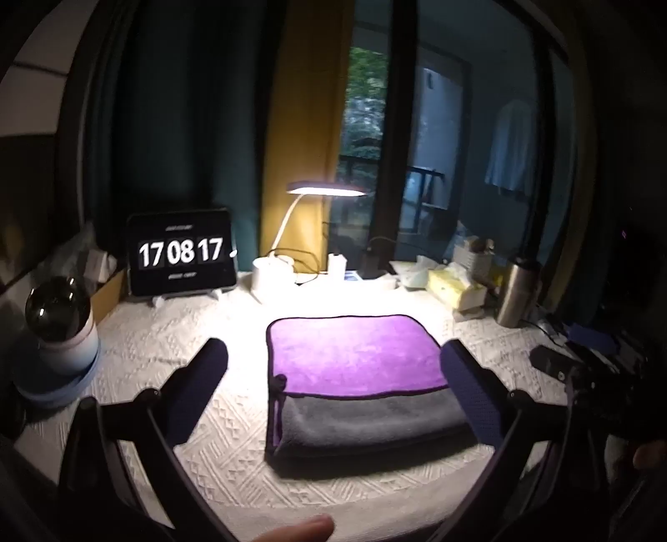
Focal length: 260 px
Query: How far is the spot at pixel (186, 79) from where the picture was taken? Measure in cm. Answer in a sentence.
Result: The distance between the lens and the spot at pixel (186, 79) is 37.4 centimetres.
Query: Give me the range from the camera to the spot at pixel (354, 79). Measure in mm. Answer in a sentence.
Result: The range from the camera to the spot at pixel (354, 79) is 628 millimetres.
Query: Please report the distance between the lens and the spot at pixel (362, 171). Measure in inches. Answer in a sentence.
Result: The z-distance from the camera to the spot at pixel (362, 171) is 30.7 inches.
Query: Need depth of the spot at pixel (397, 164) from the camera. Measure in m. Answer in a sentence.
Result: The distance from the camera to the spot at pixel (397, 164) is 0.693 metres.
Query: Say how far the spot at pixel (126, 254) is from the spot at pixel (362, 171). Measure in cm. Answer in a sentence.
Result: The actual distance between the spot at pixel (126, 254) and the spot at pixel (362, 171) is close to 70.7 centimetres.
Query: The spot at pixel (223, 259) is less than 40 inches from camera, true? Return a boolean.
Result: true
